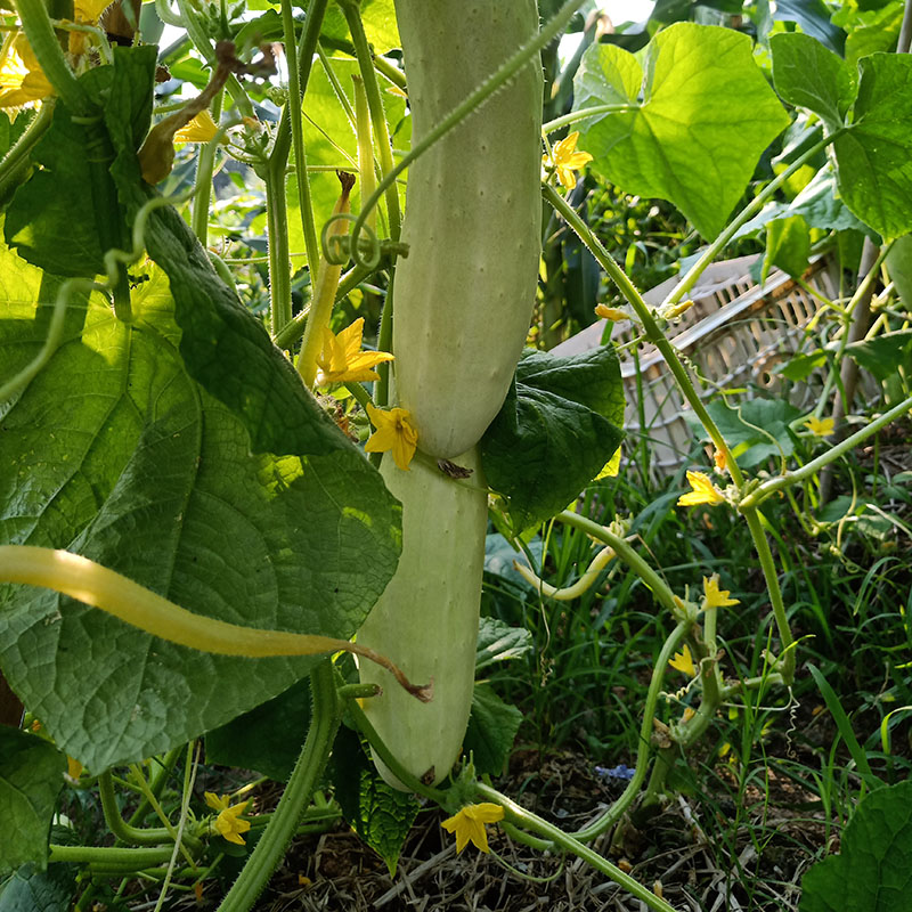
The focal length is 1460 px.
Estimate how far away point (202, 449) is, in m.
0.67
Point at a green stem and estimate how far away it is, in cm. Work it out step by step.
Position in the image: (645, 324)
Edge pixels: (547, 185), (743, 481)
Apparent size = sqrt((743 - 547)**2 + (481 - 185)**2) = 355 px
Physical size ~ 19.7 cm
Depth = focal length * physical size / apparent size = 1460 * 19.7 / 355 = 81.0 cm
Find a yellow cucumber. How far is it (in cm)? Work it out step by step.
Position in the image: (429, 617)
Edge pixels: (401, 788), (456, 459)
Apparent size = sqrt((456 - 401)**2 + (788 - 459)**2) = 334 px
Physical size ~ 16.7 cm
Depth = focal length * physical size / apparent size = 1460 * 16.7 / 334 = 73.0 cm
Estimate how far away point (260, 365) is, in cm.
60.3
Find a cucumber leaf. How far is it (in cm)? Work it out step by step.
Position in the image: (681, 119)
Edge pixels: (580, 66), (758, 157)
Apparent size = sqrt((758 - 580)**2 + (157 - 66)**2) = 200 px
Physical size ~ 12.2 cm
Depth = focal length * physical size / apparent size = 1460 * 12.2 / 200 = 89.1 cm
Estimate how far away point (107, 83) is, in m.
0.60
